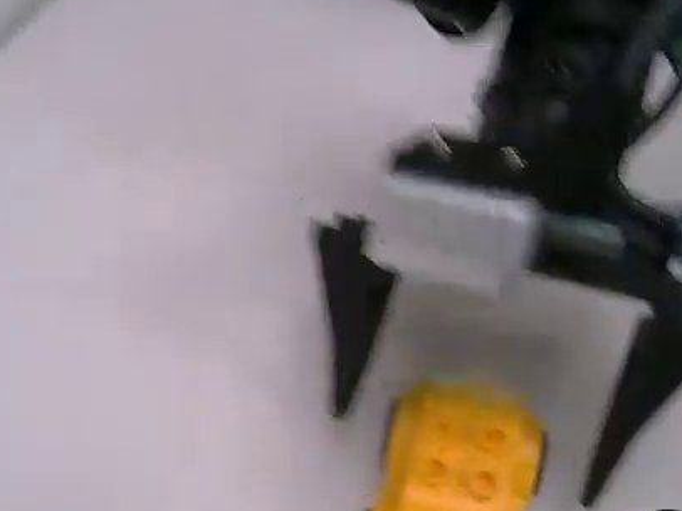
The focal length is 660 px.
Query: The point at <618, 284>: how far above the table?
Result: Its height is 3.8 inches.
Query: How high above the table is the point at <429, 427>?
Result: It's 1.7 inches up.
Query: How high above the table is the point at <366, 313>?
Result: Its height is 2.5 inches.
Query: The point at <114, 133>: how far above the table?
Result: It's 0.0 inches up.
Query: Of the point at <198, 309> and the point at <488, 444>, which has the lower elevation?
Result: It's the point at <198, 309>.
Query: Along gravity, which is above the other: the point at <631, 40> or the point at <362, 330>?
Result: It's the point at <631, 40>.
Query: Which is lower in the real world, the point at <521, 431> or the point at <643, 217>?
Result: The point at <521, 431> is lower.
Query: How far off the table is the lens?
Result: The camera is at 10.6 inches.
